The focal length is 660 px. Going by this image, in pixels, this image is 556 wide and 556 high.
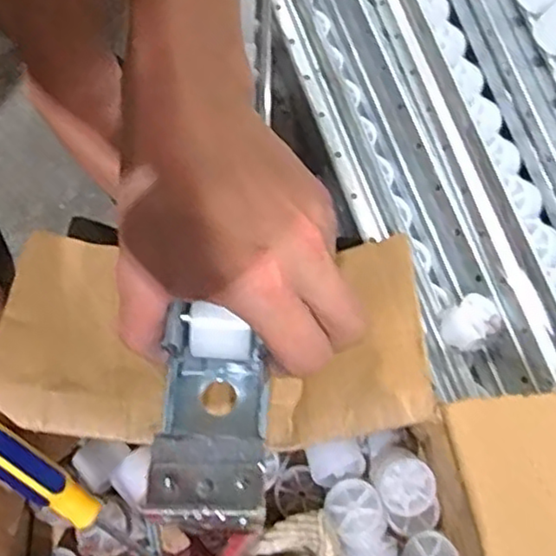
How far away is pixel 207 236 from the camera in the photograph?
25.3cm

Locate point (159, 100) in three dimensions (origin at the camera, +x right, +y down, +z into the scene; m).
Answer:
(-0.046, -0.070, 0.253)

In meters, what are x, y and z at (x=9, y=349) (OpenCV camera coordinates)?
(-0.154, 0.041, 0.378)

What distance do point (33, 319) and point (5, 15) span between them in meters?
0.17

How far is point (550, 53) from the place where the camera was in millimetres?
455

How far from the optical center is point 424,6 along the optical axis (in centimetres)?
51.8

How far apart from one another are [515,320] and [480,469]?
13.6cm

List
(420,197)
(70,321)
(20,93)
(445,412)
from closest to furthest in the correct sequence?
1. (445,412)
2. (70,321)
3. (420,197)
4. (20,93)

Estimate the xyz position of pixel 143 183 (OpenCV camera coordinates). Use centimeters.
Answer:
(-5.3, -3.7, 25.7)

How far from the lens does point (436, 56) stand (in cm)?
49.7

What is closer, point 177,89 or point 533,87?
point 177,89

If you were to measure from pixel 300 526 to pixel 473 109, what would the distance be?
0.31m

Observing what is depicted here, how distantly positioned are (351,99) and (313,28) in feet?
0.23

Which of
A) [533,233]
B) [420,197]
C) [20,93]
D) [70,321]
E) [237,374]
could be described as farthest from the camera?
[20,93]

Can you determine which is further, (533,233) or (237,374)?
(533,233)

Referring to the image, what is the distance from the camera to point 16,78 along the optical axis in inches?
21.39

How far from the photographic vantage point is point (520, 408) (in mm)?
369

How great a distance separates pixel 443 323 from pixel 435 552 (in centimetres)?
14.1

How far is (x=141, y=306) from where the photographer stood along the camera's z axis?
28.1 centimetres

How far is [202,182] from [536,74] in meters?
0.32

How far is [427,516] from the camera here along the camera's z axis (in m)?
0.44

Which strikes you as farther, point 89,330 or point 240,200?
point 89,330

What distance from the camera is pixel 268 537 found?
1.311 ft
